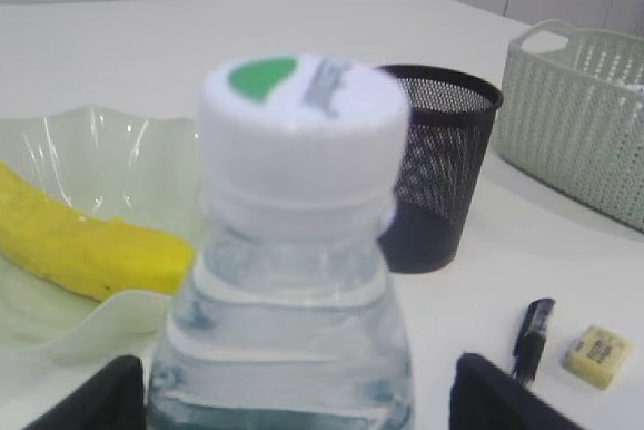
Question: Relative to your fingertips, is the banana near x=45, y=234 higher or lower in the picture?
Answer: Higher.

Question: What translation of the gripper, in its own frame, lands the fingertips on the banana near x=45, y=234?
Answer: Left by 13.1 centimetres, then down by 2.4 centimetres, then forward by 17.1 centimetres.

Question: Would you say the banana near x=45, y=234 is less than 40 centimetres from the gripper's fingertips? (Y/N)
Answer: Y.

